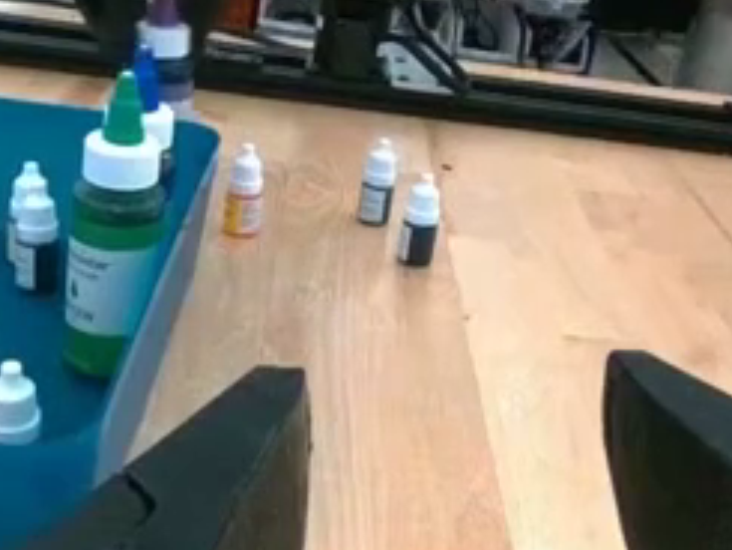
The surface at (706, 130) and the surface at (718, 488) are 72 centimeters apart.
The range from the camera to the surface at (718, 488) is 8 centimeters.
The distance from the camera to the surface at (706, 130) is 75 centimeters.
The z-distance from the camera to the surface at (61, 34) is 74 centimeters.
